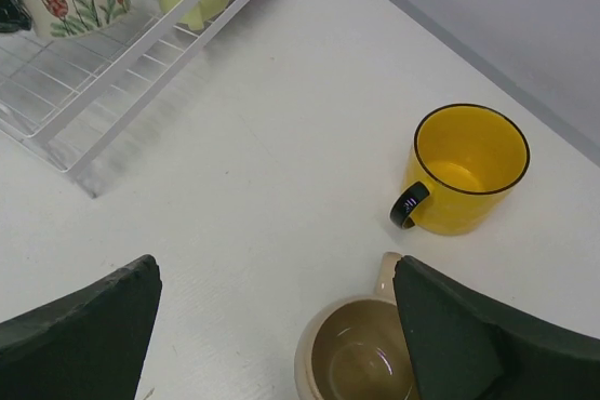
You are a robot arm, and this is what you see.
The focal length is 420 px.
Would moving the yellow mug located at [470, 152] rightward in the camera view bring it horizontally closer to the beige cup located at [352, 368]?

No

If the yellow mug tows the beige cup behind it, which way is the pair heading in the image, right or left?

Right

Which border of the image, right or left, is farther from the handle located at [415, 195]?

Left

Is the horizontal gap from the handle to the left edge bigger than half the image width?

Yes

